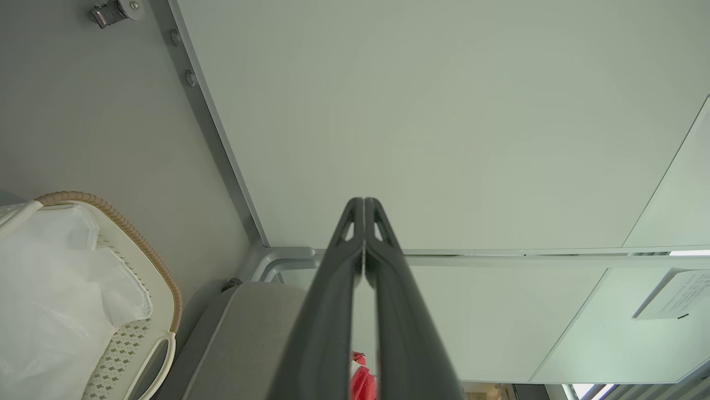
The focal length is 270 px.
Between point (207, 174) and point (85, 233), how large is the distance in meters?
0.480

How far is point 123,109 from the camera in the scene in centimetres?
53.2

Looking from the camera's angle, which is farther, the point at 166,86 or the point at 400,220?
the point at 400,220

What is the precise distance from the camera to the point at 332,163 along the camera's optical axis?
0.744 meters

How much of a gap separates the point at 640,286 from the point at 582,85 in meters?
0.722

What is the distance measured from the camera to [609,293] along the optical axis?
2.790 ft

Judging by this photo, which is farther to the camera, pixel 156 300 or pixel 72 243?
pixel 156 300

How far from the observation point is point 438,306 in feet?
3.259

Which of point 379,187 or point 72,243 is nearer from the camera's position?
point 72,243

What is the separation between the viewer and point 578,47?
52.5cm

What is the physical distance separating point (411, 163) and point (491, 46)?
30.9 centimetres

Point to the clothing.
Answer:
(362,381)

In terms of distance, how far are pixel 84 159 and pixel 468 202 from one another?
0.876m

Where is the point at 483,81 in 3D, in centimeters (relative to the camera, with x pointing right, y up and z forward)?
(28.0, 28.4, 59.0)

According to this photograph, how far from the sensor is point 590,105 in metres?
0.583

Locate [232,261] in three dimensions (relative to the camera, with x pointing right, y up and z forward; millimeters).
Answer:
(-414, -174, 882)

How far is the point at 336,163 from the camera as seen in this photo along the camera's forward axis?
0.743m

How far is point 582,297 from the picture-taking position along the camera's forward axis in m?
0.902
